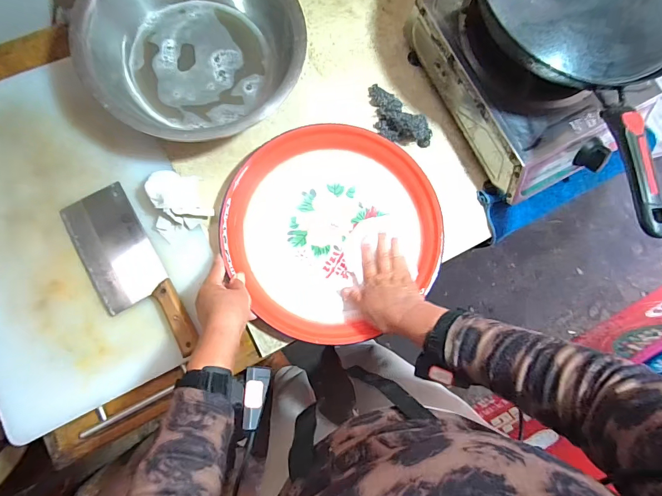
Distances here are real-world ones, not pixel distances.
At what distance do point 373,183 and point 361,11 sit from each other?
1.110ft

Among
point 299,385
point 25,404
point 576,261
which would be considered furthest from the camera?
point 576,261

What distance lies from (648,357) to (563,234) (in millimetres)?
512

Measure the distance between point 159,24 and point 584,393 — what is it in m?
0.77

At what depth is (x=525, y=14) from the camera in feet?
1.51

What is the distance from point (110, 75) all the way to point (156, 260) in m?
0.28

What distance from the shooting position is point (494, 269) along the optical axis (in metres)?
1.45

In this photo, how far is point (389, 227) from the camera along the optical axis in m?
0.61

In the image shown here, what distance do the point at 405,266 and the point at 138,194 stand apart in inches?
17.35

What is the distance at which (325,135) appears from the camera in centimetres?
62.2

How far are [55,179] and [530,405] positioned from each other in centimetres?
71.9

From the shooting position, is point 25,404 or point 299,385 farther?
point 299,385

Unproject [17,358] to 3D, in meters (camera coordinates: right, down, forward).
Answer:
(-0.454, 0.161, 0.529)

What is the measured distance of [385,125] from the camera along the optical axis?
635mm

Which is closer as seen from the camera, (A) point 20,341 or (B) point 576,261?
(A) point 20,341

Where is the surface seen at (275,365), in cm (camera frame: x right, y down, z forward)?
(-19.3, 40.4, 126.0)

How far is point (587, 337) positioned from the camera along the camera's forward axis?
1.39 m

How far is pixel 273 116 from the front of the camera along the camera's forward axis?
0.63 m

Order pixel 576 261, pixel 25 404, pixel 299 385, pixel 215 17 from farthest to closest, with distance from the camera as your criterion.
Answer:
pixel 576 261 → pixel 299 385 → pixel 215 17 → pixel 25 404

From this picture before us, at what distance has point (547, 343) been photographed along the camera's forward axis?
0.36m

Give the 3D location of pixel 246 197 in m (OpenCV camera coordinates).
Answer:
(-0.136, -0.081, 0.584)

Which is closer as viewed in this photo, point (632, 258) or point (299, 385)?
point (299, 385)

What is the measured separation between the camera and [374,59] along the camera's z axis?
0.66m
